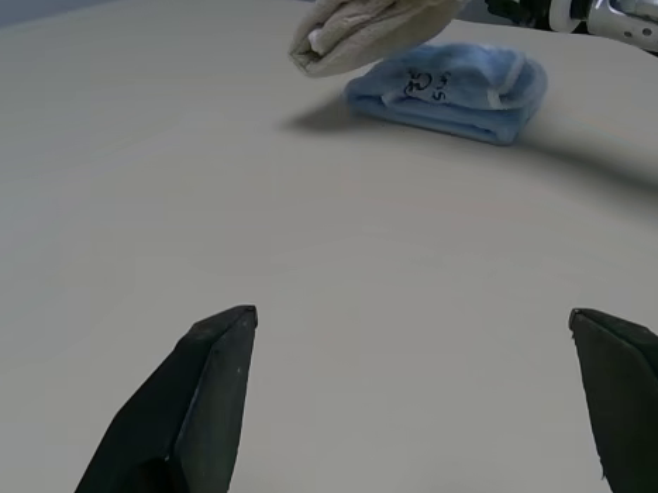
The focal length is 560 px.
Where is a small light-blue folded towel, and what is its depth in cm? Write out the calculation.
Pixel: (452, 82)
Endpoints: (373, 68), (539, 104)
Span in pixels = sqrt((539 - 373)^2 + (104 - 68)^2) = 170 px
Physical span ≈ 14.9 cm
Depth = focal length * physical span / span in pixels = 560 * 14.9 / 170 = 49.1 cm
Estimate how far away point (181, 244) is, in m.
0.39
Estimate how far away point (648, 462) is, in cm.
8.7
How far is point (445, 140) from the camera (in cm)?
50.2
